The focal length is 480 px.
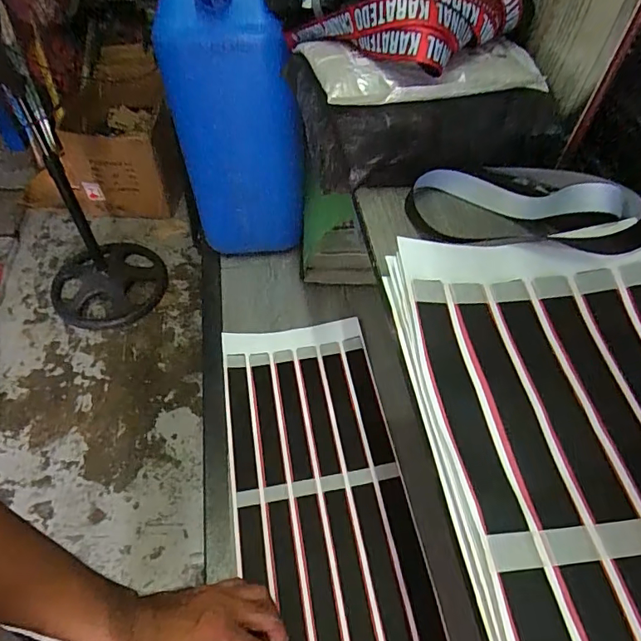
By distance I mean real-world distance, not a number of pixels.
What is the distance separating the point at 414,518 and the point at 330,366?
23.4cm

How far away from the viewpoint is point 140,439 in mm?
1465

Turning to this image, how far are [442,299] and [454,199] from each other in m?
0.162

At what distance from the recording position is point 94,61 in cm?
233.8

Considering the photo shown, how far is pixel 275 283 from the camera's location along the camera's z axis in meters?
0.788

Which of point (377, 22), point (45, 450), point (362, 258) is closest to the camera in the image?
point (377, 22)

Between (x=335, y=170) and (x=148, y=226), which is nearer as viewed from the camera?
(x=335, y=170)

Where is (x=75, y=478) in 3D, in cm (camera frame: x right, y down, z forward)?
(-70.7, 45.6, 138.4)

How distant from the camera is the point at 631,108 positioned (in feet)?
1.403

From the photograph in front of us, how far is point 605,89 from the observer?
0.420 m

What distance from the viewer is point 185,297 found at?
1806mm

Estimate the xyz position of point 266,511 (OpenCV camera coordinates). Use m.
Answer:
(-0.065, 0.231, 0.582)

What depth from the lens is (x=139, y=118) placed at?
2183 mm

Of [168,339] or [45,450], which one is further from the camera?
[168,339]

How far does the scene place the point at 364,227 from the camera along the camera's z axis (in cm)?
44.7

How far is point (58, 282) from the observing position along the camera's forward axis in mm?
1860

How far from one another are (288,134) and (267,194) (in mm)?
173

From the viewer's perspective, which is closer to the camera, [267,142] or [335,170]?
[335,170]

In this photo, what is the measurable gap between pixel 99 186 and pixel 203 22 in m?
1.643

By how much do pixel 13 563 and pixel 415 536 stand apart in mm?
401

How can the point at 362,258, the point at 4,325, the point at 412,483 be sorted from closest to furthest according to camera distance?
the point at 412,483 → the point at 362,258 → the point at 4,325

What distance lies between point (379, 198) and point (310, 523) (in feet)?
1.262

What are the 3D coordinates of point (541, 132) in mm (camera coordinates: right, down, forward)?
(208, -177, 452)
